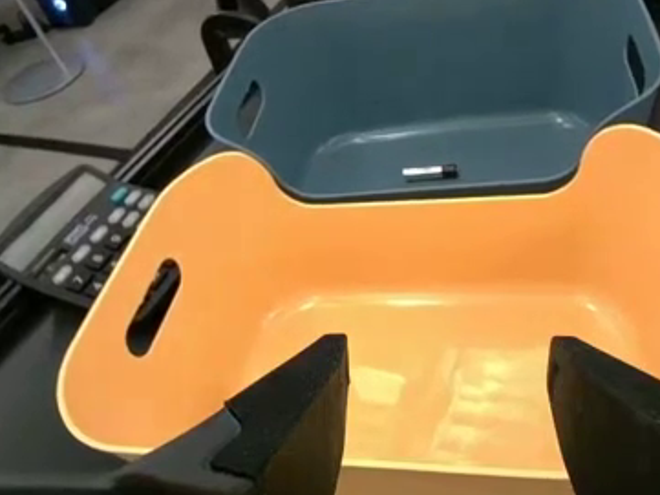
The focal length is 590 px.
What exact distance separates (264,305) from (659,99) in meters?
0.412

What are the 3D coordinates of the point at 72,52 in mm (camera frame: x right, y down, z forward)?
(-1504, -1151, 3687)

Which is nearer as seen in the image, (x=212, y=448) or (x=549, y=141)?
(x=212, y=448)

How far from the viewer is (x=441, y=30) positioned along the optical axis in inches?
21.20

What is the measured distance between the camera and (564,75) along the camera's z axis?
0.527 meters

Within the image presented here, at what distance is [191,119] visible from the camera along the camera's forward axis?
676 millimetres

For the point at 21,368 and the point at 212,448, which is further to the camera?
the point at 21,368

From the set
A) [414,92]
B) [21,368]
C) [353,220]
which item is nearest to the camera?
[353,220]

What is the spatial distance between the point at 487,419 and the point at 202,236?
200 mm

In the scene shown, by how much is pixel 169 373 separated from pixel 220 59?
23.30 inches

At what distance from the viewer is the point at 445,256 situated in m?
0.402

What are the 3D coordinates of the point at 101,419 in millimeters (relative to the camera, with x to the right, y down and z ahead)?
(-103, 78, 278)

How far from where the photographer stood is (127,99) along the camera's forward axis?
310.4 cm

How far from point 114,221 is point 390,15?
31.1 centimetres

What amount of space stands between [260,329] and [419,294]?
0.371ft

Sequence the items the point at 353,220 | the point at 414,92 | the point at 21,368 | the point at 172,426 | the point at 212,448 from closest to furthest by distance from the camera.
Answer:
the point at 212,448, the point at 172,426, the point at 353,220, the point at 21,368, the point at 414,92

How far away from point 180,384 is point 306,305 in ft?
0.399

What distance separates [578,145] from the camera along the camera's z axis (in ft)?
1.685

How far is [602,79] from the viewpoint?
20.04 inches

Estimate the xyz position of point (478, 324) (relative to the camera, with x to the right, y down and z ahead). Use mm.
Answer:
(100, 52, 388)

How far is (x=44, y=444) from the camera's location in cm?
42.7

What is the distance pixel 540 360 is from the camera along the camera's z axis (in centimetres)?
35.7
